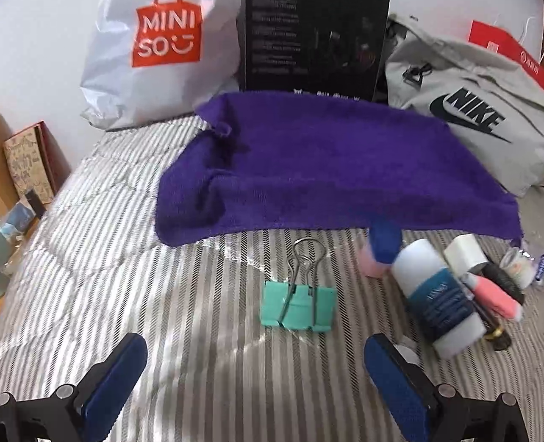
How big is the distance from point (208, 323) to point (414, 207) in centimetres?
17.4

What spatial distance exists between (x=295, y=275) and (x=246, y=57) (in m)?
0.331

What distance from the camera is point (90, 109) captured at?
0.297 m

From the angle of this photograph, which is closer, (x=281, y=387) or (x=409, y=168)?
(x=281, y=387)

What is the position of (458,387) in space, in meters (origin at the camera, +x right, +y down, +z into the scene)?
(0.123, 0.098, 0.108)

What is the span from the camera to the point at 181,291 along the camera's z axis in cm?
15.4

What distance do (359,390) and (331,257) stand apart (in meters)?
0.092

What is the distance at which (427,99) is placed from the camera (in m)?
0.326

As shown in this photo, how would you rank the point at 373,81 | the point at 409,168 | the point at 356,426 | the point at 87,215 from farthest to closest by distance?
the point at 373,81 → the point at 409,168 → the point at 87,215 → the point at 356,426

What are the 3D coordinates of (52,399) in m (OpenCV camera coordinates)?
(-0.067, 0.051, 0.043)

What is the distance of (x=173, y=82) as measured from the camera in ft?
0.939

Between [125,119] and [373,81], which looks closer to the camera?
[125,119]

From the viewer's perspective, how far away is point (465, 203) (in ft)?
0.608

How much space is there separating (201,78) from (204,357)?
1.066 ft

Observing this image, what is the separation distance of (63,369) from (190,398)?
91 millimetres

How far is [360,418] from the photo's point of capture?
0.335ft

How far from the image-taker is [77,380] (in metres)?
0.102

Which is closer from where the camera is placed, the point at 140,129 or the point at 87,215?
the point at 87,215

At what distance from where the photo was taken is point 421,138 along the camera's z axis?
13.00 inches

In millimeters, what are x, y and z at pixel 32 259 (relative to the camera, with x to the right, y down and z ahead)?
(-221, 25, 163)

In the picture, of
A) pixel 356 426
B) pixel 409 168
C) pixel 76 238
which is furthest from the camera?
pixel 409 168

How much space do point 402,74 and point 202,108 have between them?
0.313 metres

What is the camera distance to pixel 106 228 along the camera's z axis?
19.2cm
